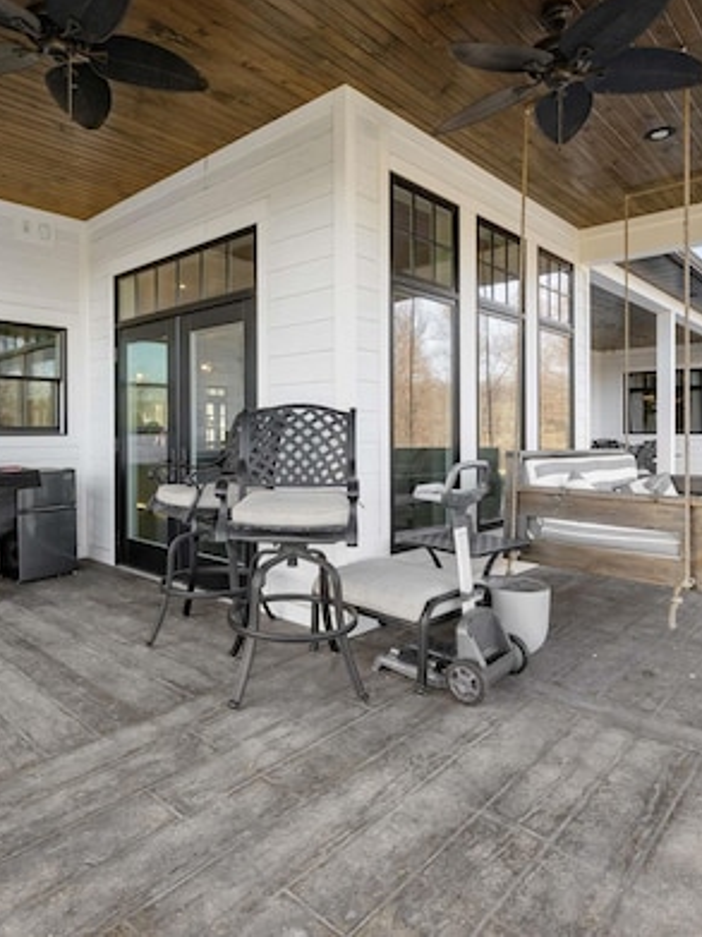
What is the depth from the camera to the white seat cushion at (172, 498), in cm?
343.4
